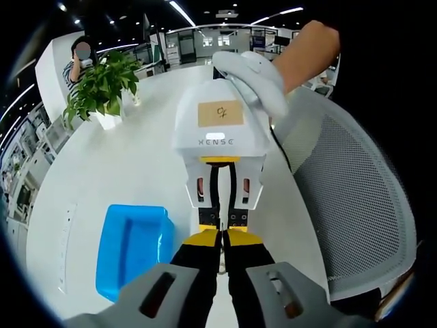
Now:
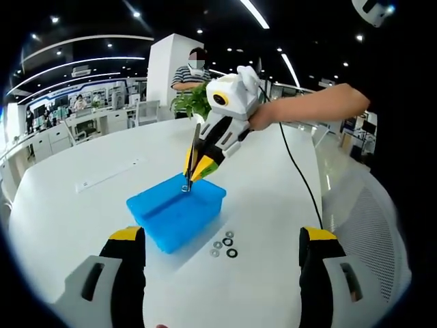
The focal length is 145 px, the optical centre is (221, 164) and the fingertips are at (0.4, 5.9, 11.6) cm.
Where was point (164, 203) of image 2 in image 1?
[120, 255]
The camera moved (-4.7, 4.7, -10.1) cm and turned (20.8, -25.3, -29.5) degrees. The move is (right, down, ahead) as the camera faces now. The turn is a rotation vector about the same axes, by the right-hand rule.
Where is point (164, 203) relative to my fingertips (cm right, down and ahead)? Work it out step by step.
Match in image 1: (120, 255)
Lens distortion: significant, but it mostly cancels in the depth
Without the rotation = (120, 255) rotated by (-20.8, 25.3, 29.5) degrees = (141, 257)
Shift in y = 257 - 203 = 54 px
Pixels from centre = 257 - 164 = 93 px
Depth = (focal length · move down - pixels from centre · move ahead) / shift = (145 · 4.7 - 93 · (-10.1)) / 54 = (681.5 - (-939.3)) / 54 = 1620.8 / 54 = 30.0 cm
Right of the camera ≈ -12.9 cm
Down from the camera ≈ 8.8 cm
From the fingertips = (right, down, depth) - fingertips = (-12.9, 8.8, 30.0) - (0.4, 5.9, 11.6) = (-13.3, 2.9, 18.4) cm
Between the fingers? no
